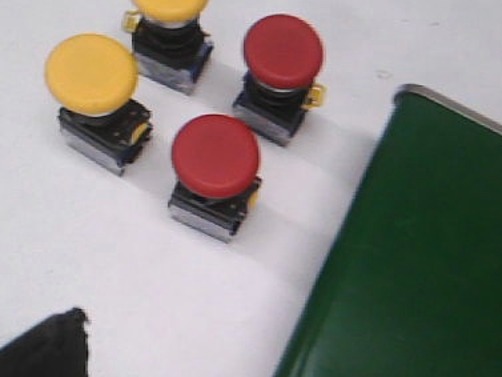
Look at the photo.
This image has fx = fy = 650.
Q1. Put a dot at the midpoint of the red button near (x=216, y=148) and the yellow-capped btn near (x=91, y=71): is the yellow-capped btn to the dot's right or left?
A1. Left.

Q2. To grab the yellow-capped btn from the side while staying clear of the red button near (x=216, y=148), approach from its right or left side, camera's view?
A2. Left.

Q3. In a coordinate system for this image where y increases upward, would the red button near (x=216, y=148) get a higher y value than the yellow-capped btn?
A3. No.

